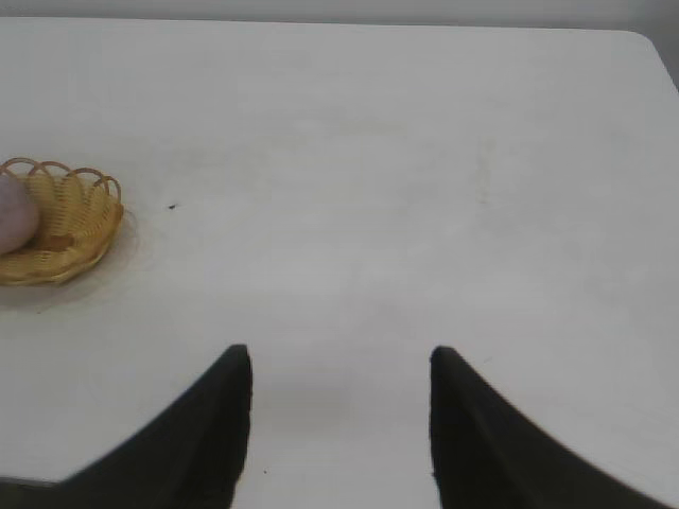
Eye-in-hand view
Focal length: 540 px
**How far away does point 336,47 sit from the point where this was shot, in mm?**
602mm.

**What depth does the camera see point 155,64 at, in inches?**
23.0in.

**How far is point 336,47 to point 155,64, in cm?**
19.5cm.

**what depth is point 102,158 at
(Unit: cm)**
48.2cm.

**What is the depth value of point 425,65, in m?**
0.574m.

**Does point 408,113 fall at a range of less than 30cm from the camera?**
Nope.

